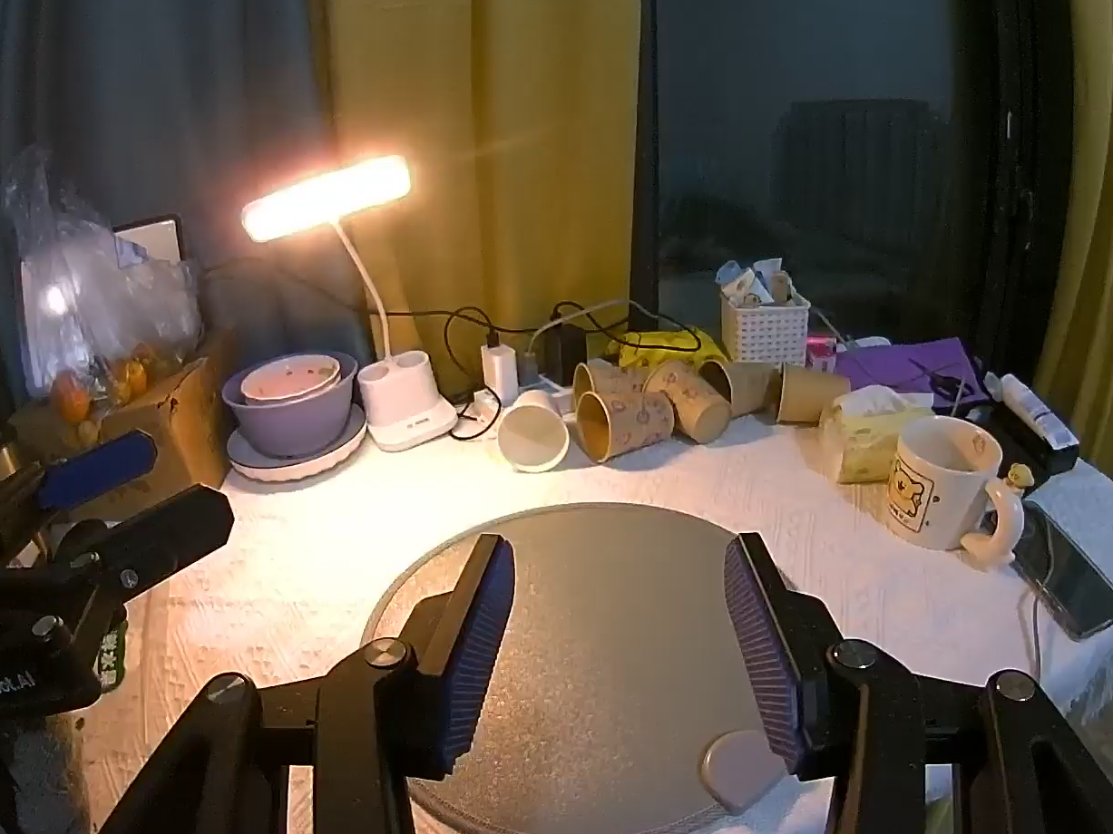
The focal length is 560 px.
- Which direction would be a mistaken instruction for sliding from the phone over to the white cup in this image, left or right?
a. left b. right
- b
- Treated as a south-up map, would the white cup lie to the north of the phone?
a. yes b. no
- b
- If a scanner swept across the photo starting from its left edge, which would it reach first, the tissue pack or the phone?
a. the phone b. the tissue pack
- b
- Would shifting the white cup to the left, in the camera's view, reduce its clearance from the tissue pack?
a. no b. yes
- a
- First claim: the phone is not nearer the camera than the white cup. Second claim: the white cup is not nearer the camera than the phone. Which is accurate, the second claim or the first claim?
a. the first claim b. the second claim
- b
